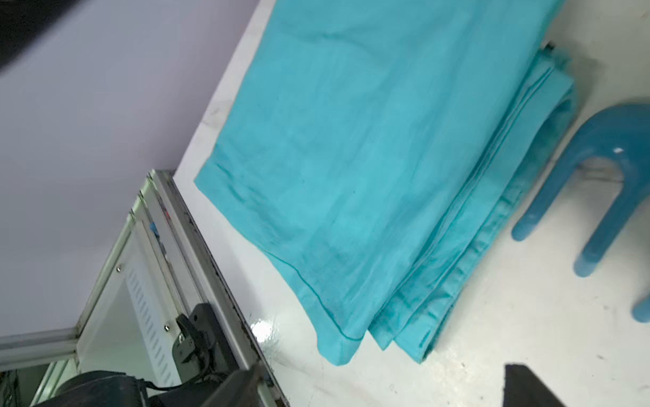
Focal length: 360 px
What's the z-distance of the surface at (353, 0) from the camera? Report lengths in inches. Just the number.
10.7

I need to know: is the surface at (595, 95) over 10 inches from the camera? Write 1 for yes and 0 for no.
0

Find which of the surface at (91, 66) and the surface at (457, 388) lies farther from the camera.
surface at (91, 66)

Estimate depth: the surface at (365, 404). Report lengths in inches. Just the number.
10.2

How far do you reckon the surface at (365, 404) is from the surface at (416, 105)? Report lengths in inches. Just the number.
7.7

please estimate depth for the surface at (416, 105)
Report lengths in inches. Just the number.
8.5

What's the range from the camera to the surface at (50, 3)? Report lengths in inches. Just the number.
4.7

